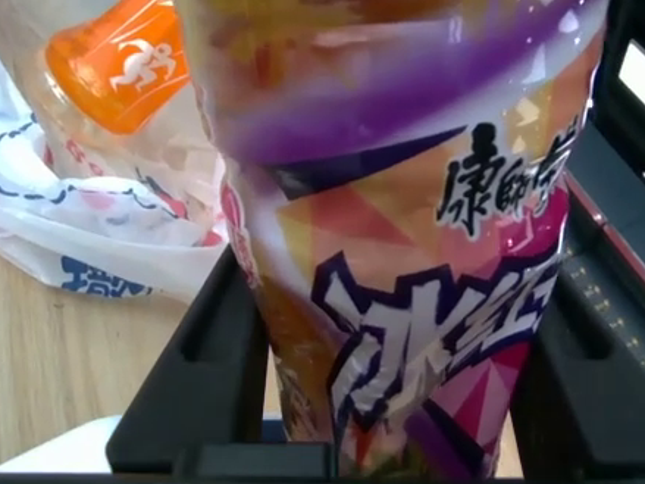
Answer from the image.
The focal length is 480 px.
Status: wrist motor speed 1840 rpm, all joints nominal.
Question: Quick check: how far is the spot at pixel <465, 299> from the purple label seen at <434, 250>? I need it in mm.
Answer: ~10 mm

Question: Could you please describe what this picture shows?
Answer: A black gripper is around a colourful packaged drink with Chinese writing on it, above a light wooden surface with a printed plastic bag on the left and a dark object on the right.

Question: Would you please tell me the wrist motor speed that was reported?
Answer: The reported wrist motor speed is 1840 rpm.

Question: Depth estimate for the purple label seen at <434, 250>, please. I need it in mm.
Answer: ~68 mm

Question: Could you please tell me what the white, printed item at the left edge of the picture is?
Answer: It is a plastic bag.

